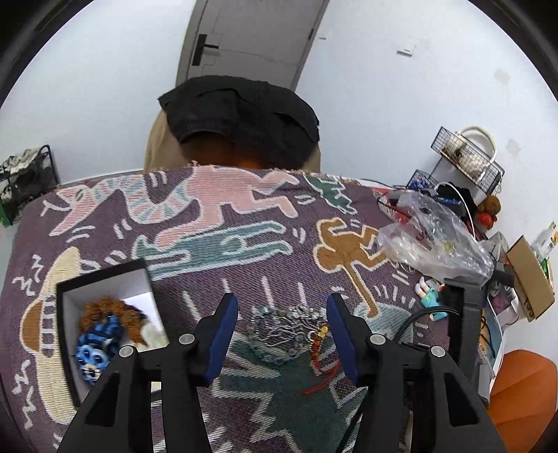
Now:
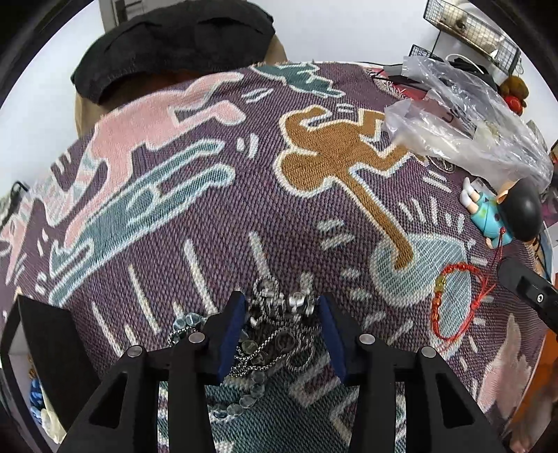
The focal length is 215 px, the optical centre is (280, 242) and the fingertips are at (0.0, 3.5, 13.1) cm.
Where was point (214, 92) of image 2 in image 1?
[279, 187]
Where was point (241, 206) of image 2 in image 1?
[294, 268]
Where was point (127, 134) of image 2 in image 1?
[217, 190]
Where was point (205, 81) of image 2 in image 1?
[275, 176]
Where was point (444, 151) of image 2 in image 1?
[409, 260]
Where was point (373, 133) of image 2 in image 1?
[368, 243]
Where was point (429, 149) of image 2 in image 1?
[399, 258]
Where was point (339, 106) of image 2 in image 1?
[352, 221]
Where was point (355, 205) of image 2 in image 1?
[351, 282]
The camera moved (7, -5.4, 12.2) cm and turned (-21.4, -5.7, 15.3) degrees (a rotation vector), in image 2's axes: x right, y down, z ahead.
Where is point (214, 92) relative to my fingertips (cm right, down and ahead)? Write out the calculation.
Match in image 1: (279, 187)
Lens distortion: too large to triangulate
Estimated depth: about 20.8 cm
Right of the camera: about -8.2 cm
Down from the camera: about -18.4 cm
Offset = (right, down, depth) - fingertips = (-8.2, -18.4, 20.8) - (0.0, 3.5, 13.1) = (-8.2, -21.9, 7.7) cm
Is that point where the fingertips would close? no
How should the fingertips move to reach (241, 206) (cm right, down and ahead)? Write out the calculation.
Match in image 1: (294, 268)
Lens distortion: small
Corrected for the turn = (294, 268) rotated by (21.4, 5.7, -15.3) degrees = (312, 179)
Shift in x = 312 - 241 = 71 px
Pixels from centre = 312 - 280 = 32 px
Depth = (focal length * move right - pixels from centre * move ahead) / shift = (215 * 7 - 32 * 12.2) / 71 = (1505 - 390.4) / 71 = 1114.6 / 71 = 15.7 cm
Right of the camera = (x - centre x) * depth / focal length = (241 - 280) * 15.7 / 215 = -2.8 cm
Down from the camera = (y - centre y) * depth / focal length = (206 - 242) * 15.7 / 215 = -2.6 cm
Offset = (right, down, depth) - fingertips = (-2.8, -2.6, 15.7) - (0.0, 3.5, 13.1) = (-2.8, -6.1, 2.6) cm
Is that point where the fingertips would close? no
